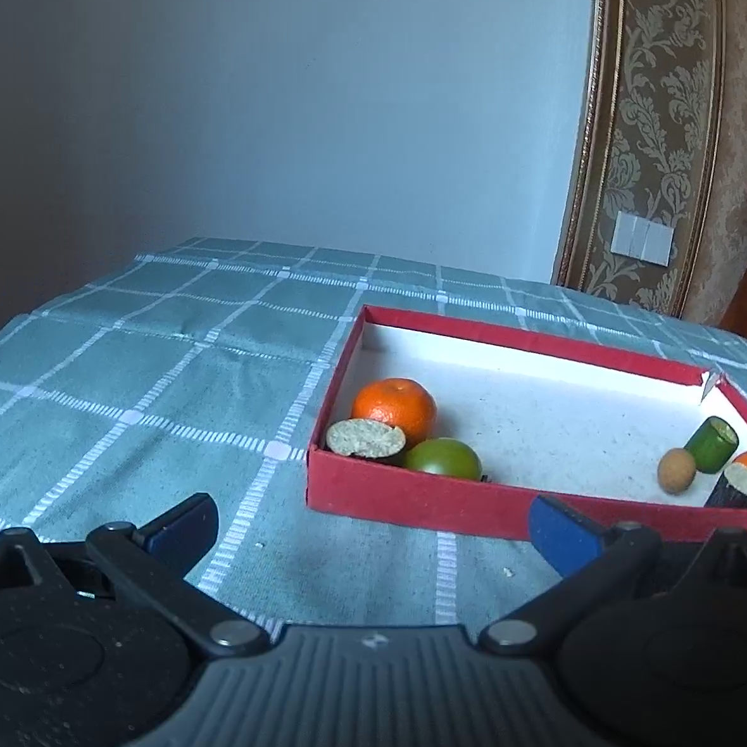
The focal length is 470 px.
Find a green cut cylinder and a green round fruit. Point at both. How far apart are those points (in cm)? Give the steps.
Green cut cylinder: pixel (713, 442), depth: about 25.2 cm
Green round fruit: pixel (449, 457), depth: about 19.7 cm
Gap in the image plane: about 19.4 cm
Depth gap = 25.2 - 19.7 = 5.5 cm
Distance = sqrt(gap in the image plane^2 + depth gap^2) = sqrt(19.4^2 + 5.5^2) = 20.2 cm
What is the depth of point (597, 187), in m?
0.781
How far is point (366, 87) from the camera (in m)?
0.723
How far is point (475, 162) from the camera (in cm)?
80.4
